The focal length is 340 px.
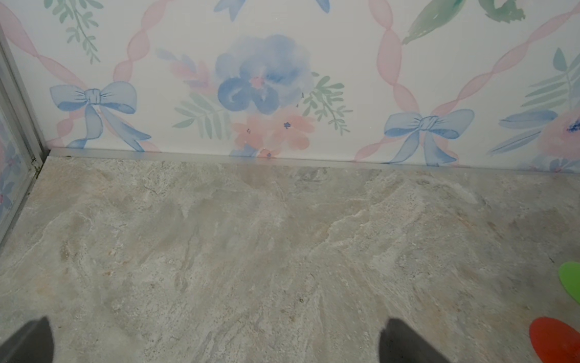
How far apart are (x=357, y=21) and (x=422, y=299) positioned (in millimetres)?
358

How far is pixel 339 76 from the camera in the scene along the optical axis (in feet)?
1.799

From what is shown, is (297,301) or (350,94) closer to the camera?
(297,301)

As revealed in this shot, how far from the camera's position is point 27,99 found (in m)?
0.479

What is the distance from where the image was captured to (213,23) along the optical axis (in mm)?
450

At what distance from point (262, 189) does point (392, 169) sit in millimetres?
239

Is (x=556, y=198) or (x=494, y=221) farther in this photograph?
(x=556, y=198)

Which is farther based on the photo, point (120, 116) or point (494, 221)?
point (494, 221)

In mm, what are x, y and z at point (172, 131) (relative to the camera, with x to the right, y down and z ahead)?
(-208, -82, 574)

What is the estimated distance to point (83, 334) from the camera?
1.282 ft

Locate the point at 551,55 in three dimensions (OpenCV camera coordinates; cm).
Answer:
(36.9, -17.7, 57.7)

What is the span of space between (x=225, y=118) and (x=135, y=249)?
0.244 m

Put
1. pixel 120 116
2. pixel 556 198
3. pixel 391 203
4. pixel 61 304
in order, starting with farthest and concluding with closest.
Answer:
pixel 556 198, pixel 391 203, pixel 120 116, pixel 61 304

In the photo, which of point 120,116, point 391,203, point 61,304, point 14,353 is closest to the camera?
point 14,353

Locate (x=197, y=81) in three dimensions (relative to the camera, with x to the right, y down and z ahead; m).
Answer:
(-0.147, -0.147, 0.512)

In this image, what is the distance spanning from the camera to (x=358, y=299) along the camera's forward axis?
50.0cm

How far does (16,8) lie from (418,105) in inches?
24.57

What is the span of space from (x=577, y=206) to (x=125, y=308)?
72.4 centimetres

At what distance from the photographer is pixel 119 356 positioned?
390 millimetres

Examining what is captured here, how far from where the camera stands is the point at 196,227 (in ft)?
1.668

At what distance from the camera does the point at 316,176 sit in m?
0.615

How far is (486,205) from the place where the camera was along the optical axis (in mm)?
649

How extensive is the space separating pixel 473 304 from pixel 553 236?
201mm
